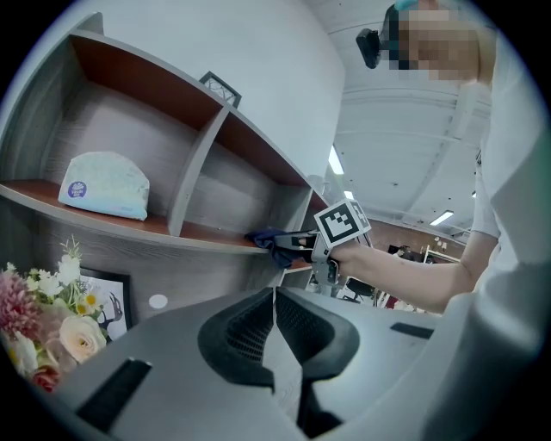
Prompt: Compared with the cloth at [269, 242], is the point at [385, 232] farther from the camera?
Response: Yes

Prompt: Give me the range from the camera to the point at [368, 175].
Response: 2648 millimeters

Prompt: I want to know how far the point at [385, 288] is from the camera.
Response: 174 millimeters

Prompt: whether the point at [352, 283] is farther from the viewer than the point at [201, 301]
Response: Yes

